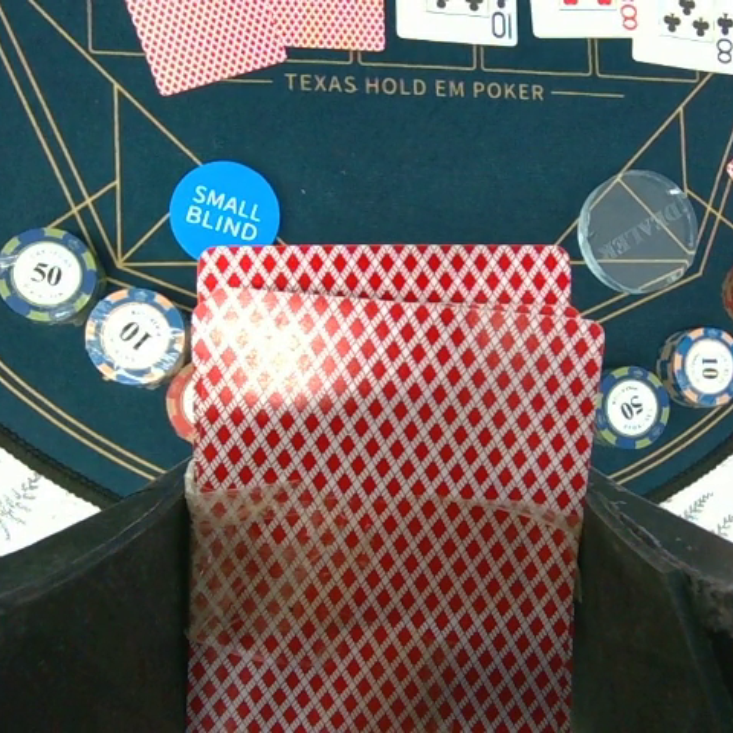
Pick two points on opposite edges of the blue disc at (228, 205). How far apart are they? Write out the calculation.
Physical size ≈ 4.9 cm
Opposite edges: (170, 217), (275, 196)
Size in pixels = √((275 − 170)² + (217 − 196)²) = 107 px
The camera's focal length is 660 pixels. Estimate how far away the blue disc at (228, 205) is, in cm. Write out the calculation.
Depth = focal length × physical size ÷ size in pixels = 660 × 4.9 ÷ 107 = 30.2 cm
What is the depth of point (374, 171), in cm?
32.4
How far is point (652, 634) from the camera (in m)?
0.077
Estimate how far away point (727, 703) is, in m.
0.061
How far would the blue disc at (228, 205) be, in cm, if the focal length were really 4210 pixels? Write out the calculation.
Depth = focal length × physical size ÷ size in pixels = 4210 × 4.9 ÷ 107 = 192.8 cm
